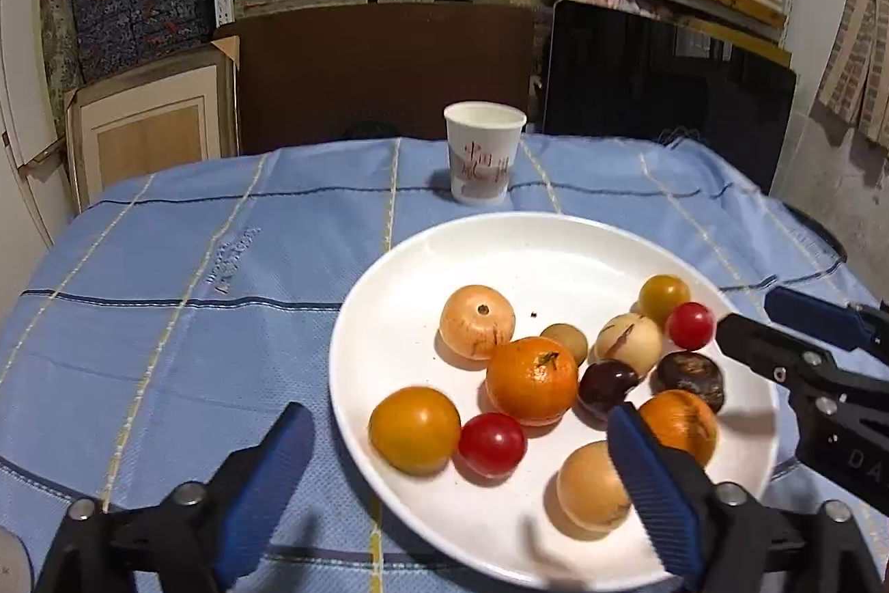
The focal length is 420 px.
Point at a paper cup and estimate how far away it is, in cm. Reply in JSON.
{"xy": [483, 132], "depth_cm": 32.7}
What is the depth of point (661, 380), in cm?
21.6
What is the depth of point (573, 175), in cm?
44.1
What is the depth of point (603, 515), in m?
0.144
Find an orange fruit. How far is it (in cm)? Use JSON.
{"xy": [532, 376], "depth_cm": 18.8}
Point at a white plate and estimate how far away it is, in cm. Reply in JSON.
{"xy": [558, 268], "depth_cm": 29.6}
